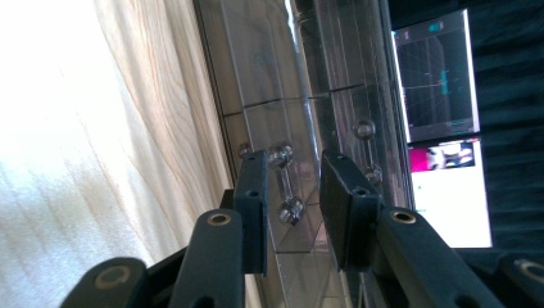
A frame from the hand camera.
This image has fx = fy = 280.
(1) Depth check: is the point at column 507, row 128 in front of the point at column 322, row 81 from the camera's point of view?
1: Yes
2: No
Solution: 2
(2) I'd like to know which is nearer the camera: the point at column 439, row 98 or the point at column 171, row 13.
1: the point at column 439, row 98
2: the point at column 171, row 13
Solution: 2
(3) What's the distance to the point at column 430, row 193 from the camera position?
1: 1.6 meters
2: 1.0 meters
3: 2.6 meters
Solution: 1
(4) Tell me the distance between the camera and the point at column 467, row 155.
1: 2.8 meters
2: 1.5 meters
3: 0.8 meters
Solution: 2
(5) How much distance lies between the point at column 467, row 155 and the point at column 439, row 98, point to point?
1: 1.0 meters
2: 0.4 meters
3: 0.6 meters
4: 1.6 meters
Solution: 2
